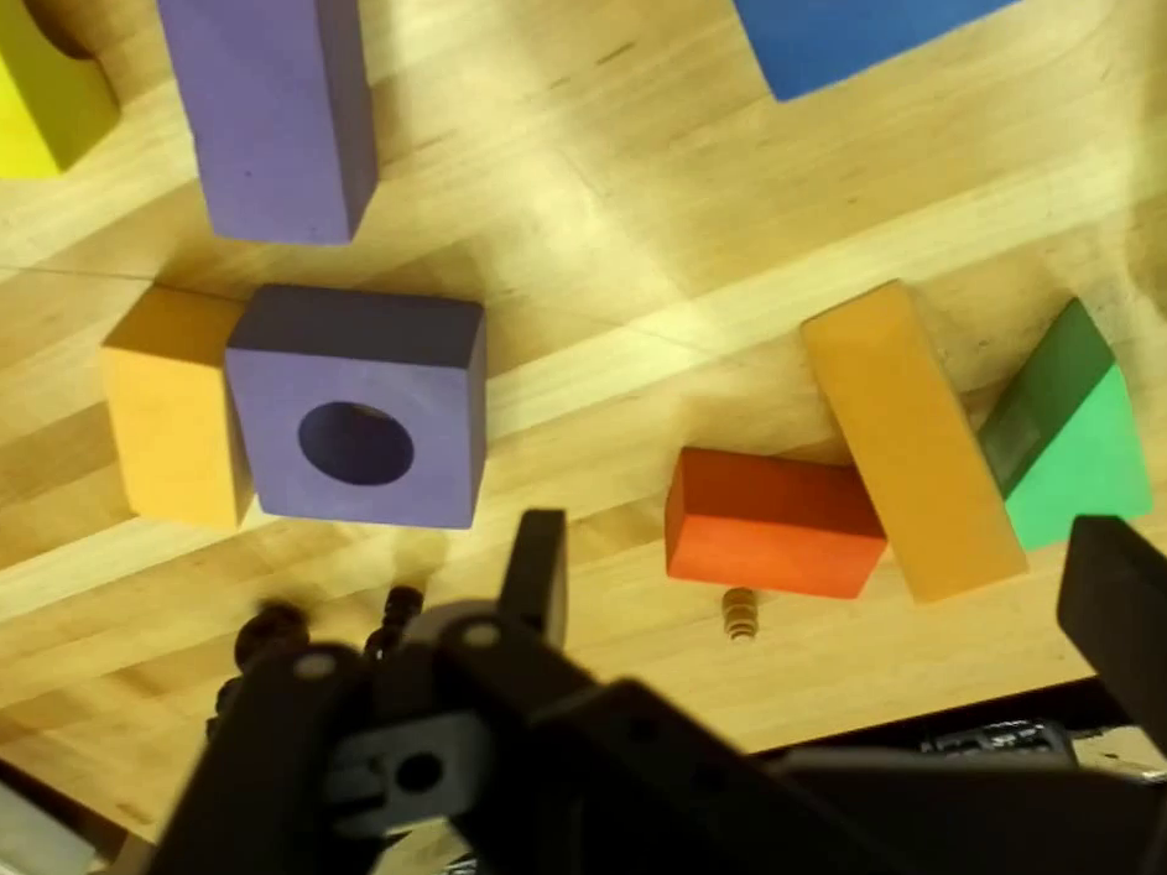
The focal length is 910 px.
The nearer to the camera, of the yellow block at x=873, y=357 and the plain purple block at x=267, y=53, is the plain purple block.
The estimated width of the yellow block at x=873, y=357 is 3.7 cm.
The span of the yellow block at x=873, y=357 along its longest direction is 9.9 cm.
